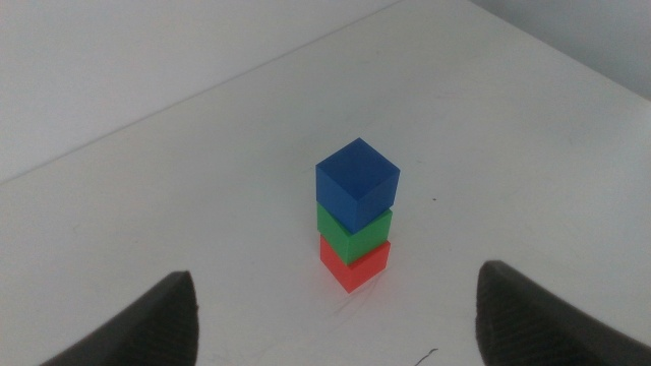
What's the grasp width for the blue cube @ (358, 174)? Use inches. 2.7
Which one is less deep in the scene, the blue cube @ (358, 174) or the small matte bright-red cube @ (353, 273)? blue cube
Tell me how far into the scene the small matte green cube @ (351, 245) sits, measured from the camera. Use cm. 40.7
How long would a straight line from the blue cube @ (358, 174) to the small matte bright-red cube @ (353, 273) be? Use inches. 4.8
